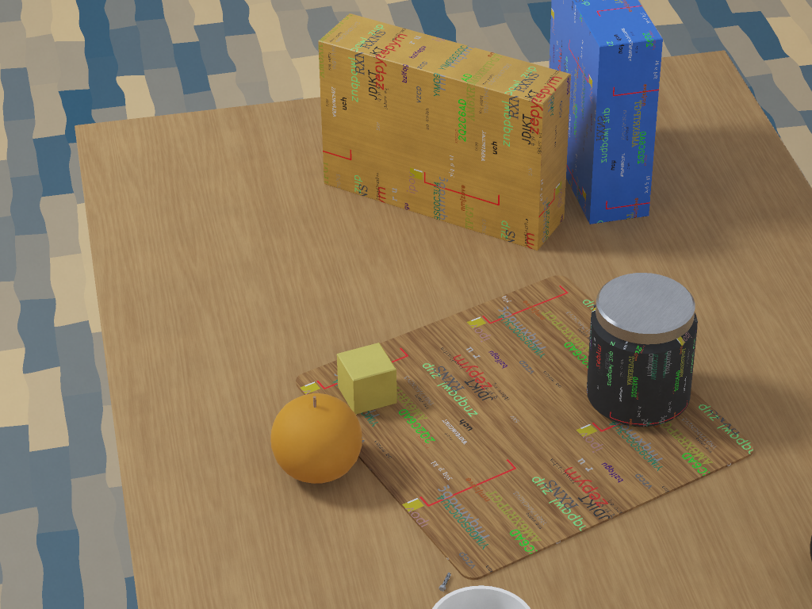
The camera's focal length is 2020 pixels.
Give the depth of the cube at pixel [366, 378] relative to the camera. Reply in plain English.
Seen from the camera, the cube at pixel [366, 378] lies at a depth of 1.71 m.

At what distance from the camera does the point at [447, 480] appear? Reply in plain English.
The point at [447, 480] appears at a camera distance of 1.67 m.

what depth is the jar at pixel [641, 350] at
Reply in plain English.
The z-distance from the camera to the jar at pixel [641, 350] is 1.66 m.

